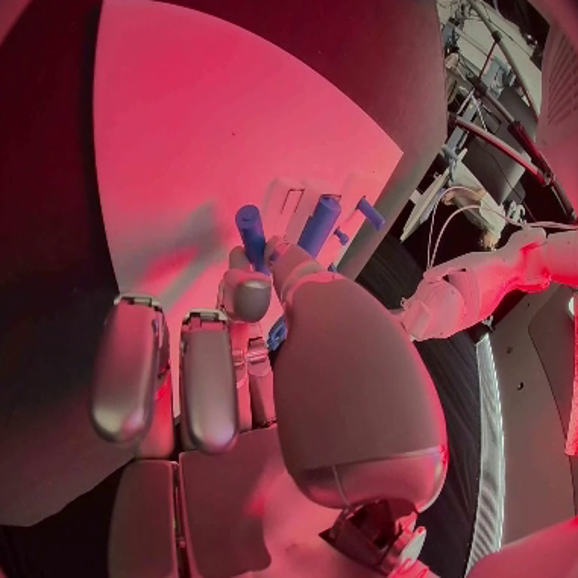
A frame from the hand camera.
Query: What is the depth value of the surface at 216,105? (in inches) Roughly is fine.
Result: 3 in
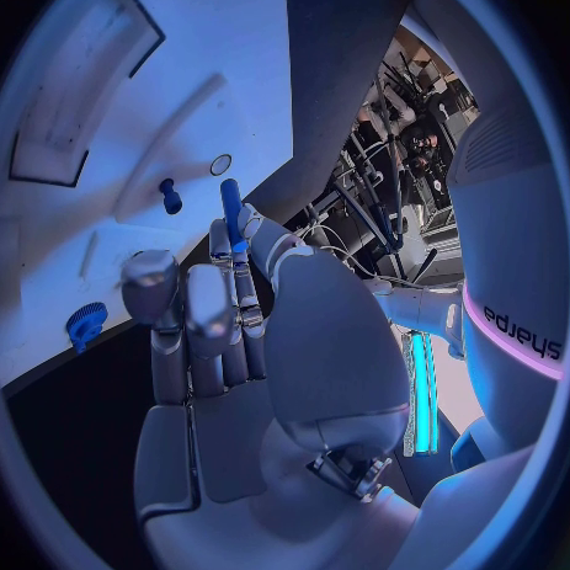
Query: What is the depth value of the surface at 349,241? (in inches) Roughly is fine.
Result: 58 in
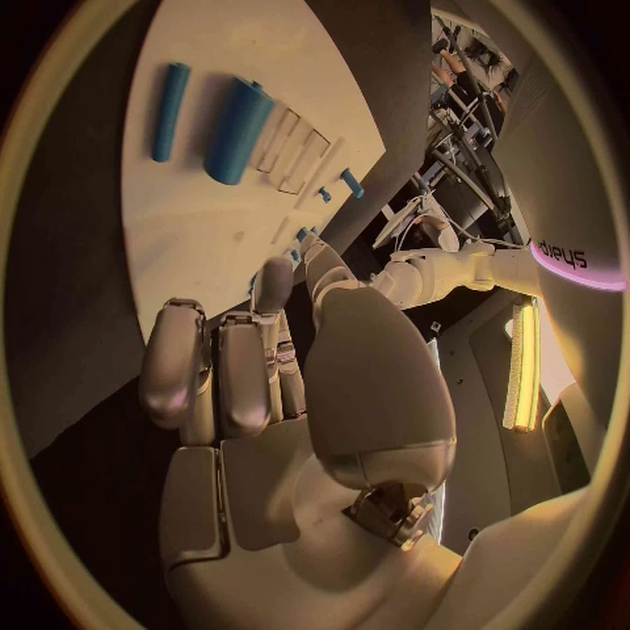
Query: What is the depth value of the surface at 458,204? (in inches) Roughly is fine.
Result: 40 in
